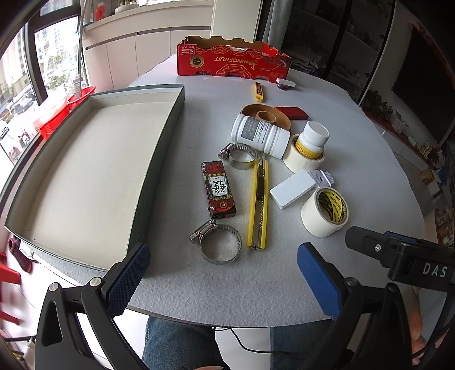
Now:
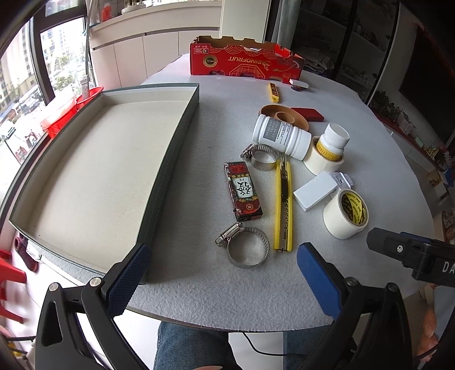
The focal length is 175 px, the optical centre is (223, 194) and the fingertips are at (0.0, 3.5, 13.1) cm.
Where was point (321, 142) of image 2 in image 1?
[300, 140]
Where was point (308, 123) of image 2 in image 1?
[291, 122]
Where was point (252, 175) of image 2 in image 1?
[229, 174]
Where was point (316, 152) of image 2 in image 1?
[295, 150]
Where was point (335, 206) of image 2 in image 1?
[313, 204]
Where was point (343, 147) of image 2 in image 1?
[322, 144]
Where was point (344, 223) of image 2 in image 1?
[322, 221]
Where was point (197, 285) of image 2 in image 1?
[172, 279]
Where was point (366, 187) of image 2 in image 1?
[350, 185]
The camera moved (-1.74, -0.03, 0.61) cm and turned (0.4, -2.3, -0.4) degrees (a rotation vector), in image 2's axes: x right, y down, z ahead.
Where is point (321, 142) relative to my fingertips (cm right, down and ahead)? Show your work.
In image 1: (300, 140)
Lens distortion: too large to triangulate
Estimated depth ≈ 17.8 cm
Right of the camera ≈ 11.8 cm
Down from the camera ≈ -6.2 cm
Offset = (right, down, depth) - fingertips = (11.8, -6.2, 17.8) - (0.0, 3.5, 13.1) = (11.8, -9.7, 4.7) cm
Is that point where the fingertips would close? no
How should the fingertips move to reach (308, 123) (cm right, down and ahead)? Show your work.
In image 1: (291, 122)
Lens distortion: too large to triangulate
Estimated depth ≈ 27.2 cm
Right of the camera ≈ 15.6 cm
Down from the camera ≈ -12.9 cm
Offset = (right, down, depth) - fingertips = (15.6, -12.9, 27.2) - (0.0, 3.5, 13.1) = (15.6, -16.4, 14.1) cm
Is that point where the fingertips would close? no
